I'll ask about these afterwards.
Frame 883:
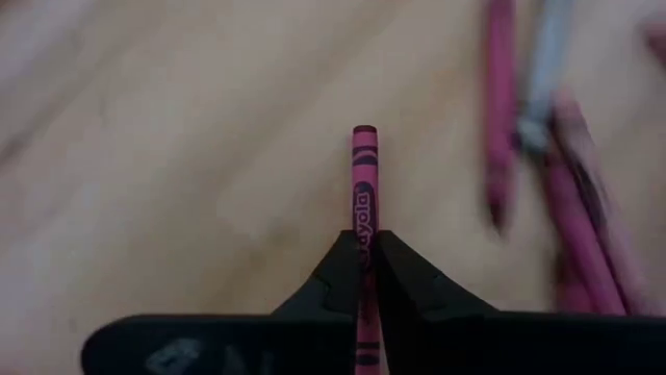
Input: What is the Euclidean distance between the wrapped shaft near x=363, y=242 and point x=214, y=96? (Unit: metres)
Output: Around 0.073 meters.
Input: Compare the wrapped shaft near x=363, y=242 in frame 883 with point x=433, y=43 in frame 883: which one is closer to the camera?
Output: The wrapped shaft near x=363, y=242 in frame 883.
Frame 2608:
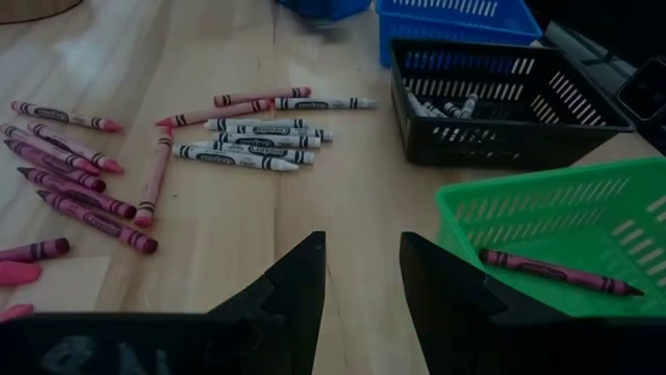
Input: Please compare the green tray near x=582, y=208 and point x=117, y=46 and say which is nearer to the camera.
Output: The green tray near x=582, y=208.
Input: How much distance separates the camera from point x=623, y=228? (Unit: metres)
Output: Around 0.212 meters.
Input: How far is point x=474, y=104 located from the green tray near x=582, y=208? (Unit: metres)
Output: Around 0.123 meters.
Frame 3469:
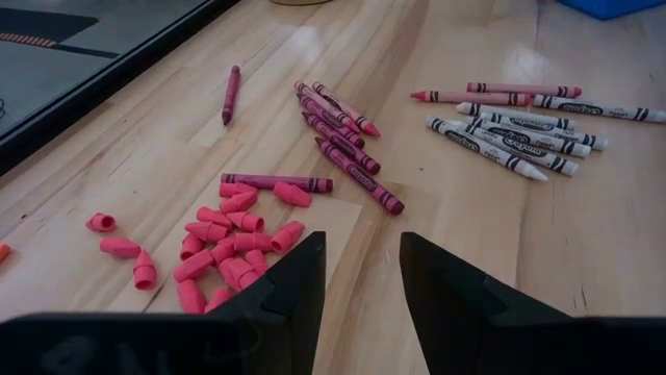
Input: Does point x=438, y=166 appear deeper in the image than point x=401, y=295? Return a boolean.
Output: True
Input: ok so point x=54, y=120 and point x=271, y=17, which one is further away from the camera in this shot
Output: Point x=271, y=17.
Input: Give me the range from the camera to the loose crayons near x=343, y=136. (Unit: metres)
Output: Around 0.252 meters.
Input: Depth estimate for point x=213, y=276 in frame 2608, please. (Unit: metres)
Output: Around 0.189 meters.
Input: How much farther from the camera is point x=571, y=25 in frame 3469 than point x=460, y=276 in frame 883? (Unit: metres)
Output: 0.231 meters.
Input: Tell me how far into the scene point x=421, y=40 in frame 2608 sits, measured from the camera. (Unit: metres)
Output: Around 0.278 meters.
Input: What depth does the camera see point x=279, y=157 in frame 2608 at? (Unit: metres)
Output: Around 0.248 meters.
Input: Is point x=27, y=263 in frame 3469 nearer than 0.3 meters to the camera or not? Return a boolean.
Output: True
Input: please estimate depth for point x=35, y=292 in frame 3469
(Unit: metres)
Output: Around 0.194 meters.
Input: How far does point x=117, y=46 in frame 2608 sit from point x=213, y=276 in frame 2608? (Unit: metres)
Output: Around 0.296 meters.
